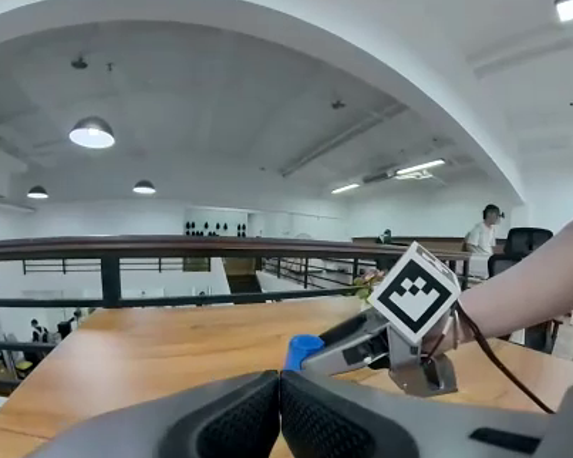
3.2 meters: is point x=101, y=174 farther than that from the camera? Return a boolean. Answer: true
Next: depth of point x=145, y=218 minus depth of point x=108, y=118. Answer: around 1.64 meters
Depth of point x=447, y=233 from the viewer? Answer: around 4.20 meters
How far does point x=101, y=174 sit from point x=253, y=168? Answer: around 3.78 meters
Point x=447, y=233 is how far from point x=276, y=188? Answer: around 4.21 meters
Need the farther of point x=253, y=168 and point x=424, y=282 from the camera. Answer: point x=253, y=168
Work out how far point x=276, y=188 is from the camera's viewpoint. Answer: around 5.64 meters
